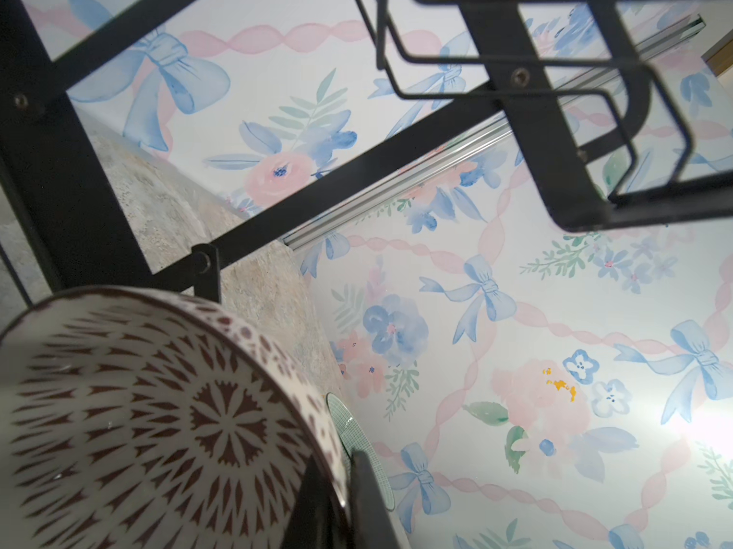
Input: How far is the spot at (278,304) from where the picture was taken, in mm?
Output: 466 millimeters
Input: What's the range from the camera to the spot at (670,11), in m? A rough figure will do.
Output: 0.66 meters
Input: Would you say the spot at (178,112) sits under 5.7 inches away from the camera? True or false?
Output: false
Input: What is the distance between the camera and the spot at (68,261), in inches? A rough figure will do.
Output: 5 inches
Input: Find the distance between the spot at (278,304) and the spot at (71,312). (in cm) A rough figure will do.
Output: 39 centimeters
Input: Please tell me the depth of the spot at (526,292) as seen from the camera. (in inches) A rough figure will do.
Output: 27 inches
